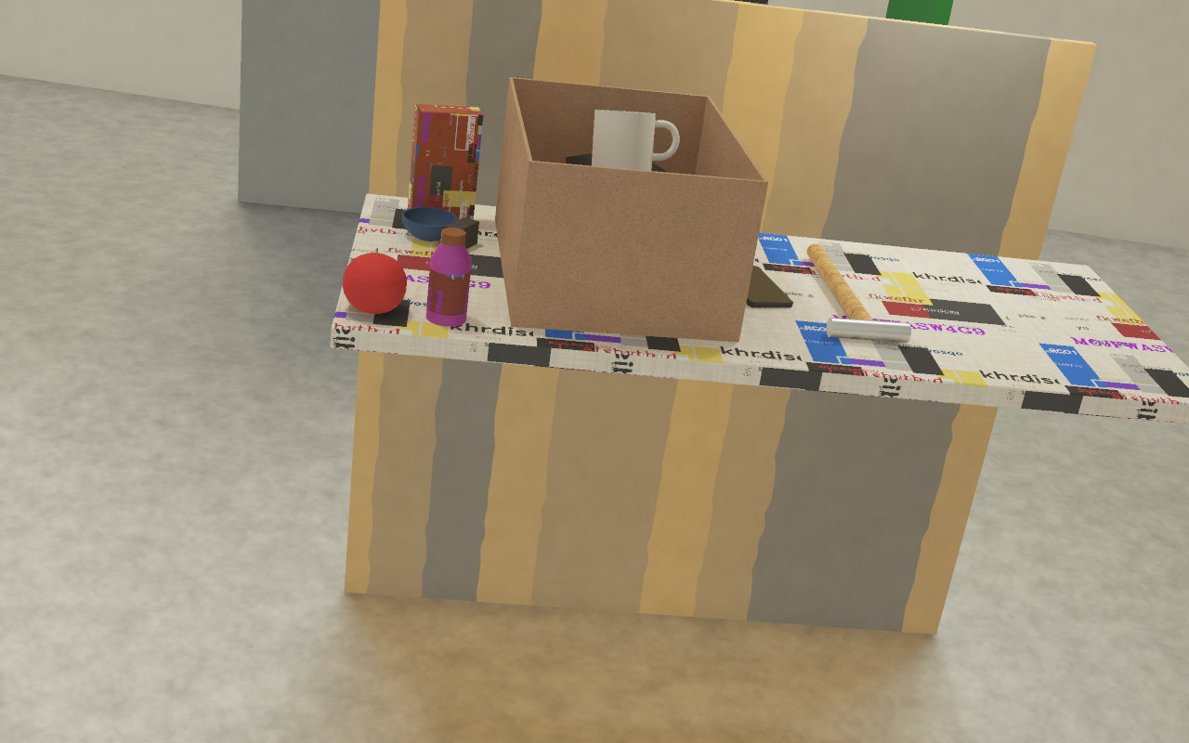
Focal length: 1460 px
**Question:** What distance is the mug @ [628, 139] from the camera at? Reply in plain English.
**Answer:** Close to 1.99 meters.

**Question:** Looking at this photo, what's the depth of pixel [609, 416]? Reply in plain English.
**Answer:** Close to 2.69 meters.

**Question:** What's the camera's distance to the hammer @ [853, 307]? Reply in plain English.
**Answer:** Close to 2.01 meters.

